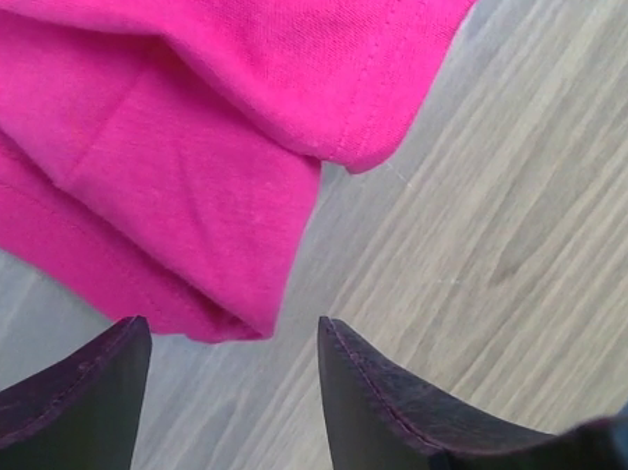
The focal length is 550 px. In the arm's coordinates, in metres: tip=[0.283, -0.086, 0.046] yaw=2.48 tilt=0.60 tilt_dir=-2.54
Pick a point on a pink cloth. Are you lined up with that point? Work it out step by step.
Pink cloth: pixel (117, 101)
Going straight down, the gripper lands at: (227, 315)
Offset right in the picture ≈ -0.026 m
Offset up in the picture ≈ 0.060 m
Picture right, in the arm's axes = (cos(yaw), sin(yaw)) = (cos(2.48), sin(2.48)) = (-0.789, 0.614)
Picture up, in the arm's axes = (-sin(yaw), cos(yaw)) = (-0.614, -0.789)
Move = offset right × picture right + offset up × picture up = -0.026 × (-0.789, 0.614) + 0.060 × (-0.614, -0.789) = (-0.016, -0.063) m
Goal = tip + move = (0.283, -0.086) + (-0.016, -0.063) = (0.267, -0.149) m
Length of the move = √((-0.016)² + (-0.063)²) = 0.065 m
Lined up (within 0.02 m)? 0.065 ≥ 0.02, so no
